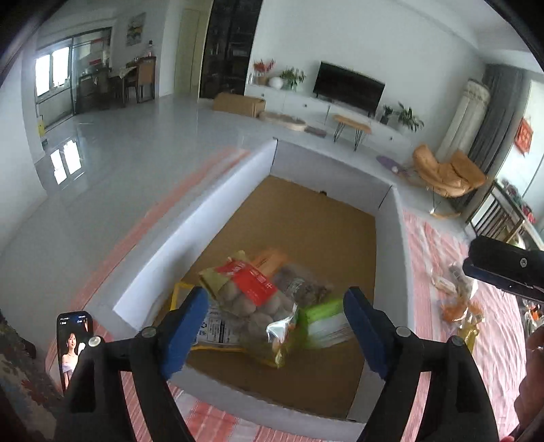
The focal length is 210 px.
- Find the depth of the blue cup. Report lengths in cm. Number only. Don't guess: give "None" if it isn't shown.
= None
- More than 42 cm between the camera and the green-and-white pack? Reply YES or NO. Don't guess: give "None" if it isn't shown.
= NO
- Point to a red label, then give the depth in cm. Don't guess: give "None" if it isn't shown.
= [253, 298], 18.6 cm
